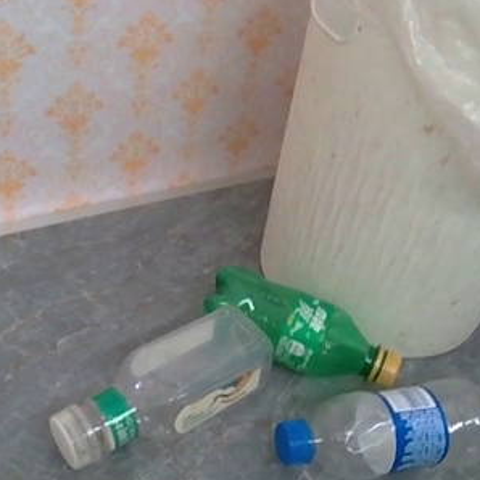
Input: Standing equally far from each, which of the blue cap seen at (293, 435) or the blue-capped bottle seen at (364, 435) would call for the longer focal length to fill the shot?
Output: the blue cap
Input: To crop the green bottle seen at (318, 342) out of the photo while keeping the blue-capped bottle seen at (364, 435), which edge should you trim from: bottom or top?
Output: top
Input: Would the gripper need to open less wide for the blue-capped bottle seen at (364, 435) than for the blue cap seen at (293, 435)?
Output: no
